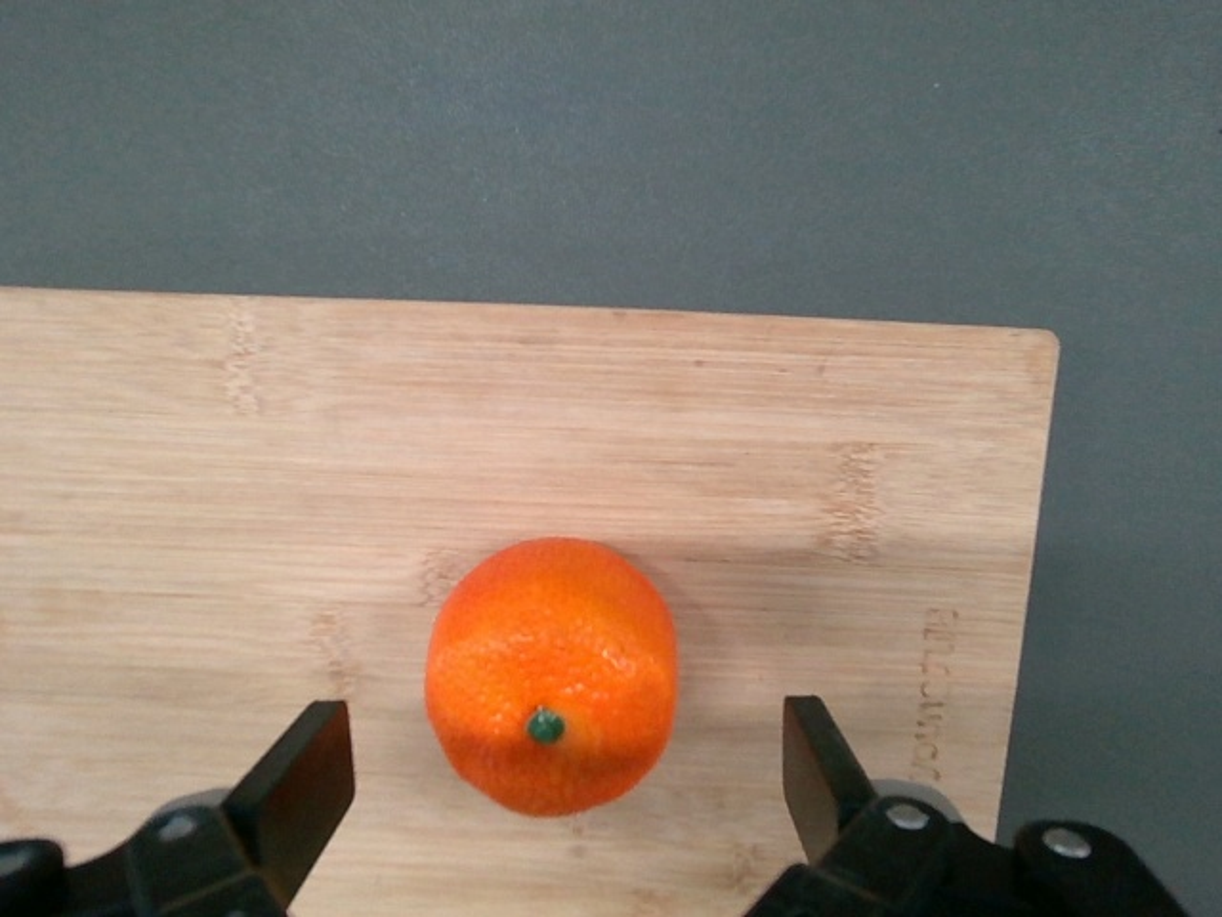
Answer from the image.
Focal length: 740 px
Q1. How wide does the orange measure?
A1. 62 mm

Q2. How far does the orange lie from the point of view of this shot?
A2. 173 mm

